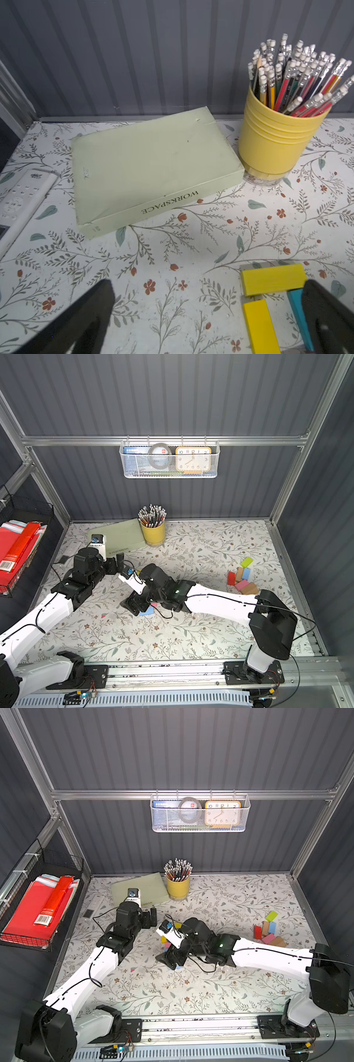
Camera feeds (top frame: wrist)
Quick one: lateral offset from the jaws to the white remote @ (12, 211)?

left 11.9 inches

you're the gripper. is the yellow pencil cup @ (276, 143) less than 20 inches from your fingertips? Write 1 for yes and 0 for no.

1

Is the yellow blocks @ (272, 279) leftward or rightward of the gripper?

right

